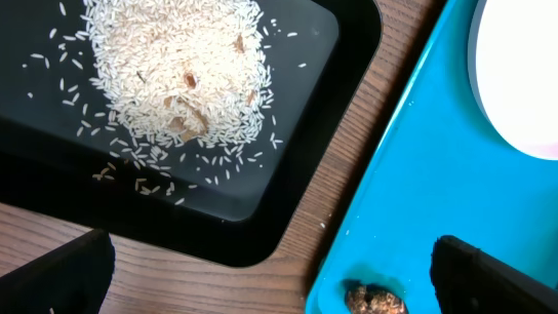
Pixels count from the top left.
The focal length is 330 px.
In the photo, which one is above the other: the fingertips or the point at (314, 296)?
The fingertips.
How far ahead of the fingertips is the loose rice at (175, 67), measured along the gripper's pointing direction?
Around 13.3 centimeters.
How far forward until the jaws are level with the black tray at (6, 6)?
Around 12.7 centimeters.
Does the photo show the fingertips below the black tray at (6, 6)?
Yes.
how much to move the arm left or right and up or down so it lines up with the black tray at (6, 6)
Left: 15.1 centimeters and up: 5.3 centimeters.
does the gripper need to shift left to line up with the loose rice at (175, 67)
Yes.
